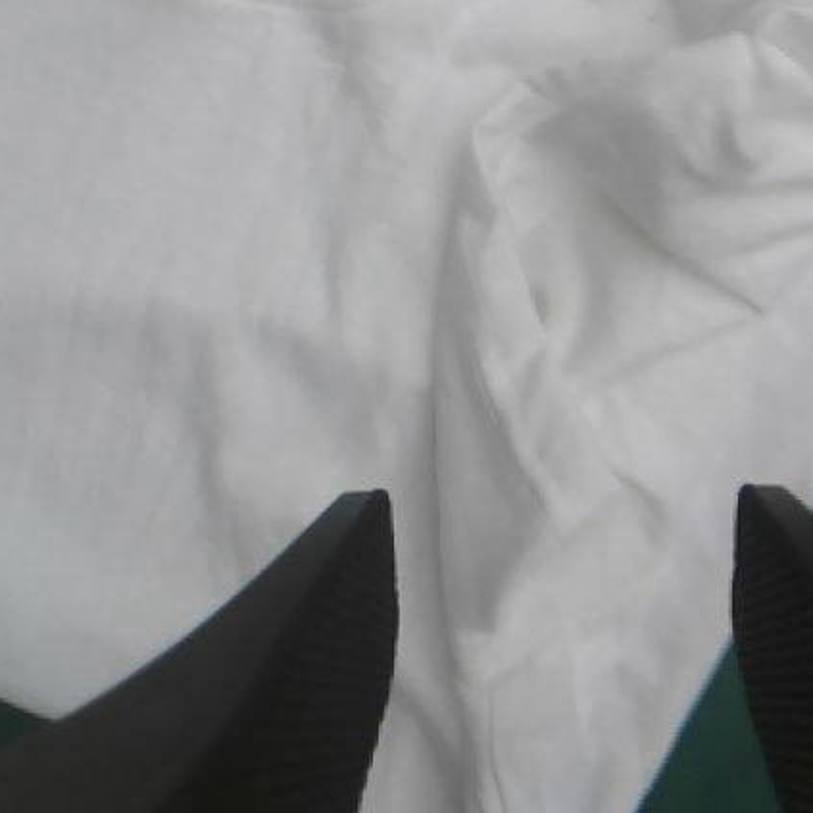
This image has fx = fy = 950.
Q: how far are the fingertips from the T-shirt @ (552, 216)?
Answer: It measures 13 centimetres.
